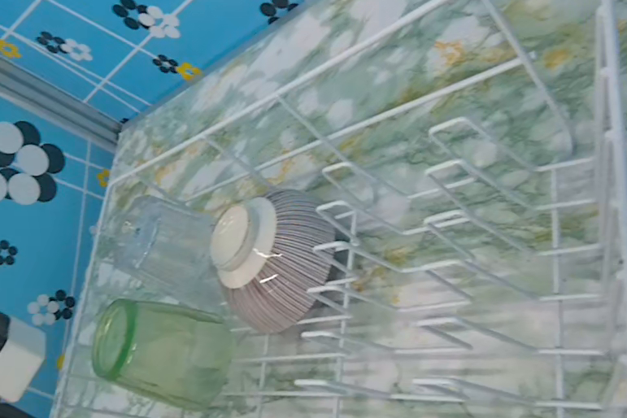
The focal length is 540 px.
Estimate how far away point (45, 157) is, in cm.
89.6
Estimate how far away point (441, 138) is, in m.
0.400
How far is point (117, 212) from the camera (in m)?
0.808
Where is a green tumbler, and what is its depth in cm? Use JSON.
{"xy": [159, 347], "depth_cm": 42.9}
